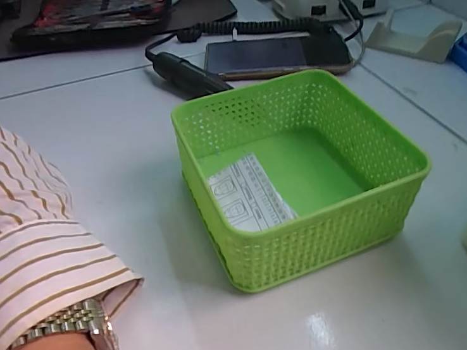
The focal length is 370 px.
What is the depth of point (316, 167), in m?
0.227
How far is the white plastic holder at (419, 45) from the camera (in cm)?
43.4
